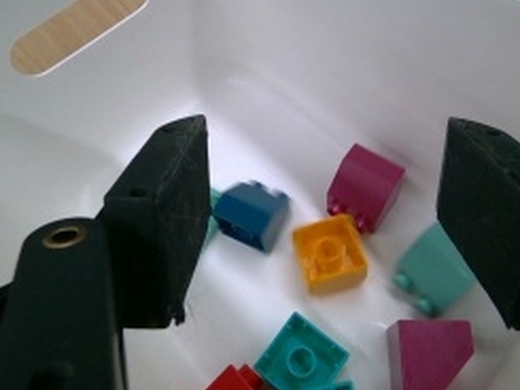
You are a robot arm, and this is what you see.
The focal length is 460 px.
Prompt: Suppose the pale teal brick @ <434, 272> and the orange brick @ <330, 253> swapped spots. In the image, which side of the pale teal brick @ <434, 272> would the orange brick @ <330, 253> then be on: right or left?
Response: Right

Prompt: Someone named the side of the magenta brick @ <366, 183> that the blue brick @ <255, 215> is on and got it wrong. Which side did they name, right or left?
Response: Right

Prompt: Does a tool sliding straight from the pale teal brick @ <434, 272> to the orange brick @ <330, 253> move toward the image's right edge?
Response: No

